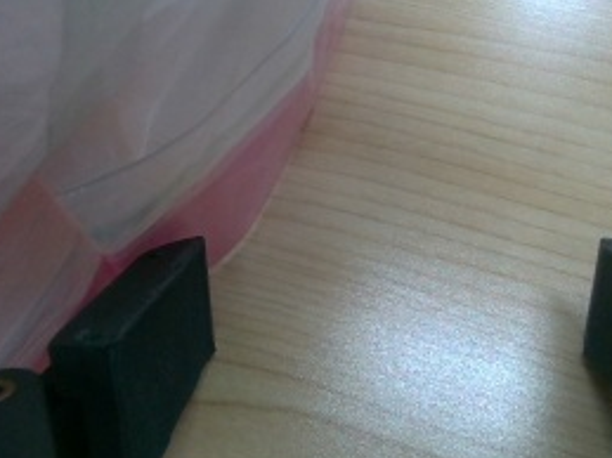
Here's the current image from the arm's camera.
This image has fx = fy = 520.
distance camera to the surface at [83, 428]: 65 mm.
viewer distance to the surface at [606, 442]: 88 mm.
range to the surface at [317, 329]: 105 mm.
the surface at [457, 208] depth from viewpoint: 116 mm.
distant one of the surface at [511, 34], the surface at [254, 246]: The surface at [511, 34].
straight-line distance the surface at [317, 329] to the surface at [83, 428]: 50 mm.
